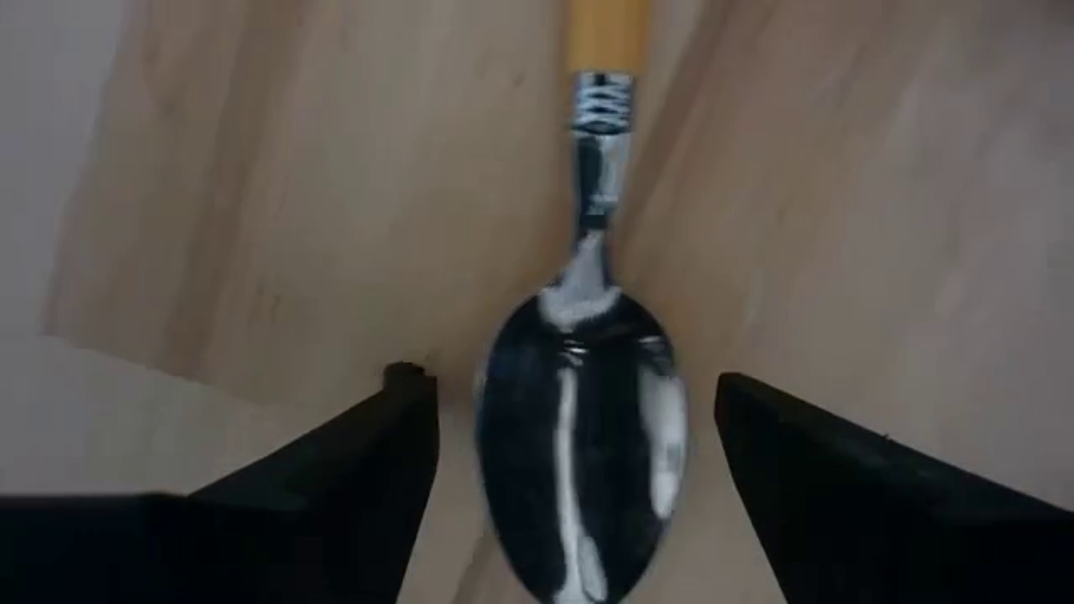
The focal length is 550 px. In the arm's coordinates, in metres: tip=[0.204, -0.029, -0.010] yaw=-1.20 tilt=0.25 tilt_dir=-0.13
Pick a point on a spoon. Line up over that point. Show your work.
Spoon: at (579, 393)
Where the gripper would land: (590, 401)
Offset right in the picture ~ -0.003 m
Offset up in the picture ~ 0.003 m
Picture right, in the arm's axes = (cos(yaw), sin(yaw)) = (cos(-1.20), sin(-1.20)) = (0.362, -0.932)
Picture up, in the arm's axes = (-sin(yaw), cos(yaw)) = (0.932, 0.362)
Move = offset right * picture right + offset up * picture up = -0.003 * (0.362, -0.932) + 0.003 * (0.932, 0.362) = (0.002, 0.004) m
Goal = tip + move = (0.204, -0.029) + (0.002, 0.004) = (0.206, -0.025) m
Length of the move = sqrt(0.002**2 + 0.004**2) = 0.004 m
Lined up to begin with (within 0.02 m)? 0.004 < 0.02, so yes
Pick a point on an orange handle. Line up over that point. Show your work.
Orange handle: at (591, 27)
Where the gripper would land: (590, 401)
Offset right in the picture ~ -0.001 m
Offset up in the picture ~ 0.069 m
Picture right, in the arm's axes = (cos(yaw), sin(yaw)) = (cos(-1.20), sin(-1.20)) = (0.362, -0.932)
Picture up, in the arm's axes = (-sin(yaw), cos(yaw)) = (0.932, 0.362)
Move = offset right * picture right + offset up * picture up = -0.001 * (0.362, -0.932) + 0.069 * (0.932, 0.362) = (0.064, 0.026) m
Goal = tip + move = (0.204, -0.029) + (0.064, 0.026) = (0.268, -0.003) m
Length of the move = sqrt(0.064**2 + 0.026**2) = 0.069 m
Lined up to begin with (within 0.02 m)? 0.069 >= 0.02, so no
